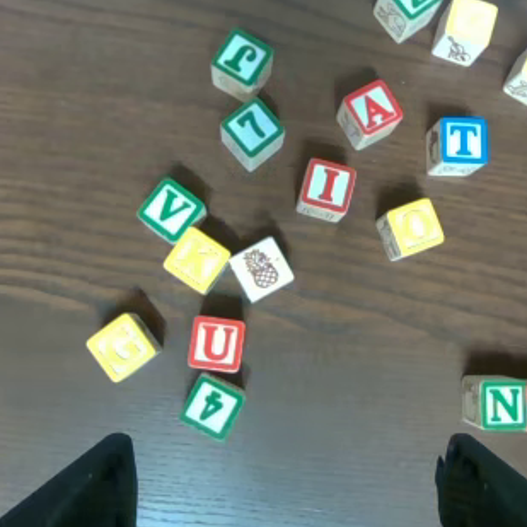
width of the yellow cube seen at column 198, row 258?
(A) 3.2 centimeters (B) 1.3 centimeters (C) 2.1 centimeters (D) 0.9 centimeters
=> A
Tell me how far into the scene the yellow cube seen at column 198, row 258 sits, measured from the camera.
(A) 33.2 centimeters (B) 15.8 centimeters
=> A
